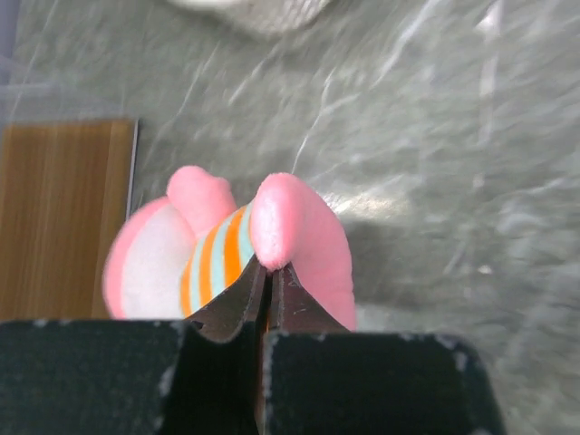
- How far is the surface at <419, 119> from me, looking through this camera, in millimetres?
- 241 millimetres
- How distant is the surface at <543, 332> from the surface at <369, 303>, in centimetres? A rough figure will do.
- 10 centimetres
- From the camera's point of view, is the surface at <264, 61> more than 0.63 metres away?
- no
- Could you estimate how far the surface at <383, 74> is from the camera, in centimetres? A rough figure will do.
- 25 centimetres
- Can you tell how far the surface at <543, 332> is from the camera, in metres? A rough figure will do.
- 0.21 metres
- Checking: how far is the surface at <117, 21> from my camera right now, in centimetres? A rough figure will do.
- 36 centimetres
